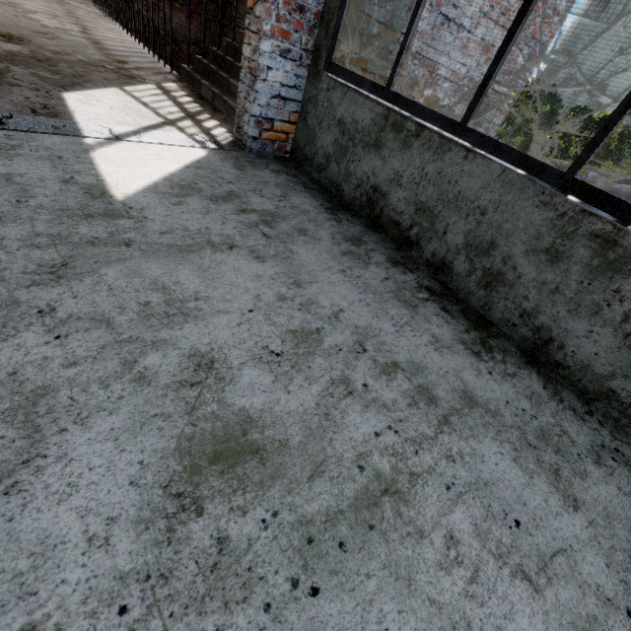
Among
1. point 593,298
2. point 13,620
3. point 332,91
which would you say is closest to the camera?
point 13,620

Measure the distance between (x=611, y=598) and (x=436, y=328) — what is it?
4.02 feet

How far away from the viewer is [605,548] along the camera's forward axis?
3.84 ft

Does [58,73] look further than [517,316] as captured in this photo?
Yes

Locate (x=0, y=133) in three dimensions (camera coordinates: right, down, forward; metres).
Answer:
(-2.03, -1.17, 2.03)

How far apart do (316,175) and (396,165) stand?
3.17 ft

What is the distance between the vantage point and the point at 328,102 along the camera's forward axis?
9.22 ft

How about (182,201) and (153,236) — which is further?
(182,201)

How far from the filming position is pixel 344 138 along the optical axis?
2764mm

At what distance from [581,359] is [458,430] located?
101 cm

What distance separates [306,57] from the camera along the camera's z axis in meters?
2.83

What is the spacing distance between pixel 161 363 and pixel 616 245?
86.1 inches

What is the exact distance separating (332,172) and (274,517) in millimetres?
2822

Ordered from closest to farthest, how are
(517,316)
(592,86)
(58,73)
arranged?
(517,316) < (58,73) < (592,86)

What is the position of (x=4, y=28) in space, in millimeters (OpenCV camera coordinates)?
(-3676, -3396, 3729)

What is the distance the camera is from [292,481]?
3.35ft

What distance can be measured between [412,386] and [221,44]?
1389cm

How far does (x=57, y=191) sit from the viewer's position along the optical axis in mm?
1765

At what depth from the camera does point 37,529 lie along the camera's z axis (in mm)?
769

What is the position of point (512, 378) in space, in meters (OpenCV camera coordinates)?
(1.09, 0.35, 1.75)

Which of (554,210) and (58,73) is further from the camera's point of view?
(58,73)

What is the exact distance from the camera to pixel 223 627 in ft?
2.43

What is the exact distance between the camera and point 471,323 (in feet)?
6.68
